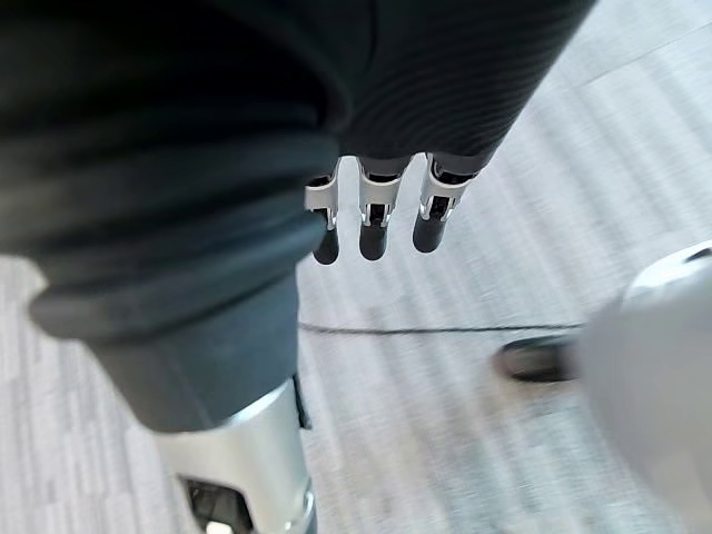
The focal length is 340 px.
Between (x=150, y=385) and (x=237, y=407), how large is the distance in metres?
0.016

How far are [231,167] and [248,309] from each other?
2.5 cm

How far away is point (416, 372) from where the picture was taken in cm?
55.1

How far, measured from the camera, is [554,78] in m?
0.524

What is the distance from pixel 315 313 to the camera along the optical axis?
2.071ft

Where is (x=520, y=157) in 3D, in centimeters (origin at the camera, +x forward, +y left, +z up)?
(52.9, -27.0, 19.5)

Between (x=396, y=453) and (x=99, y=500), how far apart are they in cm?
77.6

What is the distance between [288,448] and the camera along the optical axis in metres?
0.079

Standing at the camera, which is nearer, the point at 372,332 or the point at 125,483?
the point at 372,332

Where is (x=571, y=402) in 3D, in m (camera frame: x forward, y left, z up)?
(0.472, -0.312, -0.167)

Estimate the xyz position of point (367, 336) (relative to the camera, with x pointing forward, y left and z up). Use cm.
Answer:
(58.8, -3.5, -9.5)

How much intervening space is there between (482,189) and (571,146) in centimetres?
13.5

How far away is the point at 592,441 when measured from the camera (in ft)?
1.503

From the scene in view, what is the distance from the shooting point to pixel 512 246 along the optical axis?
0.519 meters

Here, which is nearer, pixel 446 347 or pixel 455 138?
pixel 455 138

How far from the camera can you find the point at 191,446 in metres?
0.067

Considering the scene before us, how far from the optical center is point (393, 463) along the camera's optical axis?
1.793ft

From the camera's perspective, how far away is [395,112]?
0.070 meters

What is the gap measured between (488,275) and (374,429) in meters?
0.313

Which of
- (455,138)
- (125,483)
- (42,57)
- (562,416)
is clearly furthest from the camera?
(125,483)

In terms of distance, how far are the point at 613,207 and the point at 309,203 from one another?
52.6 centimetres

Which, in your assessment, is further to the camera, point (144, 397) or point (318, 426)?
point (318, 426)

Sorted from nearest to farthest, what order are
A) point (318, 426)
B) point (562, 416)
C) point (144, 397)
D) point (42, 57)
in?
point (42, 57) → point (144, 397) → point (562, 416) → point (318, 426)
